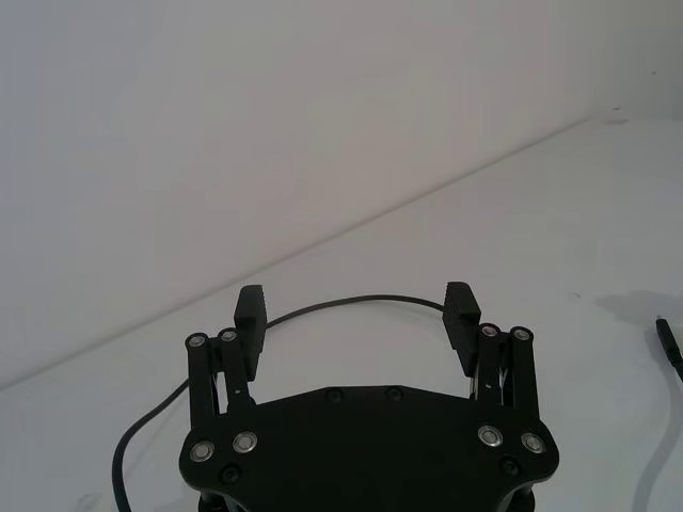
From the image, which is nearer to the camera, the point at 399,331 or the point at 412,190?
the point at 399,331

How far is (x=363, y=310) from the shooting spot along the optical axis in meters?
0.397

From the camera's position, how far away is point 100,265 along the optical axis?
40.3cm

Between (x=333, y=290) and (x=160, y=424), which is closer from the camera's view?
(x=160, y=424)

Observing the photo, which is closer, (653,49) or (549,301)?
(549,301)

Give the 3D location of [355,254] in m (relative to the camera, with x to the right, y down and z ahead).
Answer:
(0.017, -0.004, 0.479)

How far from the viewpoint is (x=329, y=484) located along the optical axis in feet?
0.307

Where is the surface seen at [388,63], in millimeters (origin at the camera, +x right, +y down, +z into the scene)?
(53, -214, 459)

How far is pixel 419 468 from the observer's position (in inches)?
3.79

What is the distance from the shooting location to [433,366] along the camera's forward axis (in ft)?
1.045

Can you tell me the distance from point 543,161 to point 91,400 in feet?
1.991

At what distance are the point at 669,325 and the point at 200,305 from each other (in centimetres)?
42.3

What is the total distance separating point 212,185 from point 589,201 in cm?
41.1

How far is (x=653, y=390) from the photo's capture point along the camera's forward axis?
25.6 centimetres

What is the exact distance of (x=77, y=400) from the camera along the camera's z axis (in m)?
0.381

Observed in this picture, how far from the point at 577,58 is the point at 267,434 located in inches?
26.53

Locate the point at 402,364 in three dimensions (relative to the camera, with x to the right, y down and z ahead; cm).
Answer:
(4.9, 8.3, 32.9)

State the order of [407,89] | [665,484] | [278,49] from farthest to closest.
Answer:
[407,89], [278,49], [665,484]

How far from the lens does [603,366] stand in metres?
0.280

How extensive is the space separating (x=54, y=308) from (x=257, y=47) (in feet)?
1.024

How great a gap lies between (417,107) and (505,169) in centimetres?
16.8

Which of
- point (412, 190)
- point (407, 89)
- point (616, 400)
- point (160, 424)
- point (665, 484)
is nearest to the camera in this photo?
point (665, 484)

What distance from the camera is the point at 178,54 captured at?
1.176 ft
